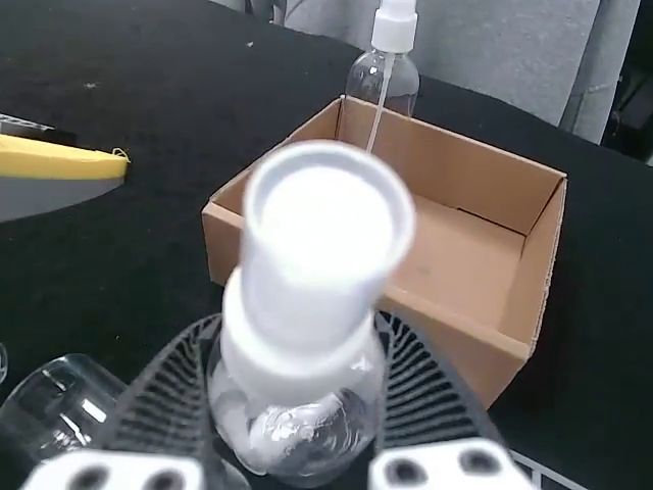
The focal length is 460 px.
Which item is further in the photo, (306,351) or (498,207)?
(498,207)

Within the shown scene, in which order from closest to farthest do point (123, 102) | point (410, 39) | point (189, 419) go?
point (189, 419), point (410, 39), point (123, 102)

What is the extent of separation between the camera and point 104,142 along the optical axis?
1.064 feet

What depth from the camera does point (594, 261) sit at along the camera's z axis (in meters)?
0.30

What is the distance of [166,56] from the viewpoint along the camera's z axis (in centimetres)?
42.2

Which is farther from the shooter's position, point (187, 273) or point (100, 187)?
point (187, 273)

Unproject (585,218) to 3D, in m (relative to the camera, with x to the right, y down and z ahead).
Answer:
(0.187, -0.015, 0.330)

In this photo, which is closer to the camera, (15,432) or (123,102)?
(15,432)

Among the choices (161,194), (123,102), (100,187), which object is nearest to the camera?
(100,187)

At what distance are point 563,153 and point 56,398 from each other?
1.283 feet

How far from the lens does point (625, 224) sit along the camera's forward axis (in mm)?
330

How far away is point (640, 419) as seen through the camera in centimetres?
22.6

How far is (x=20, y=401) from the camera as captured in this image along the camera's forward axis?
168mm

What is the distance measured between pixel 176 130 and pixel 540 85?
410mm

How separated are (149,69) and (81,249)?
207mm

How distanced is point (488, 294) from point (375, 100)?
13.0cm

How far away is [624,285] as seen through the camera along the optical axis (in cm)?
28.8

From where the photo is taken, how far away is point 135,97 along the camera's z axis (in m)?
0.37

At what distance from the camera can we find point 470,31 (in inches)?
20.94

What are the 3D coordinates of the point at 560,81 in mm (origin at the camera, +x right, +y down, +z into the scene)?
(265, -175, 514)

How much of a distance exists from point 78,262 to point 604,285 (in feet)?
1.02

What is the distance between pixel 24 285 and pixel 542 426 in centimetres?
26.7

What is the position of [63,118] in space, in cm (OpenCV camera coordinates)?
(-18.8, -8.8, 33.8)
